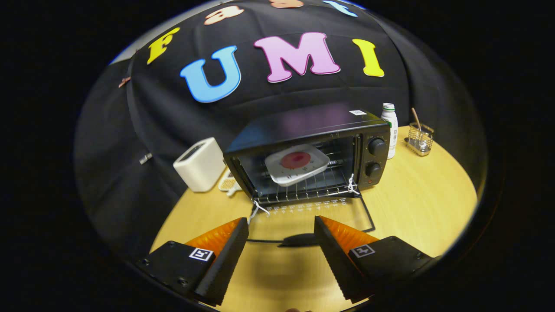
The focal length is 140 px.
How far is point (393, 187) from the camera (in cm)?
27.6
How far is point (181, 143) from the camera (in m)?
0.65
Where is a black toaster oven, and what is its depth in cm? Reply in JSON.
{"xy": [330, 130], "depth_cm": 22.5}
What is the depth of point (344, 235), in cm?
9.3
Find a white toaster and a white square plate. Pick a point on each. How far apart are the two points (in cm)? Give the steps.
White toaster: at (200, 164), depth ≈ 44.3 cm
White square plate: at (282, 174), depth ≈ 32.7 cm
Gap across the image ≈ 29.0 cm
Depth gap = 44.3 − 32.7 = 11.6 cm
Straight-line distance = √(gap across the image² + depth gap²) = √(29.0² + 11.6²) = 31.2 cm
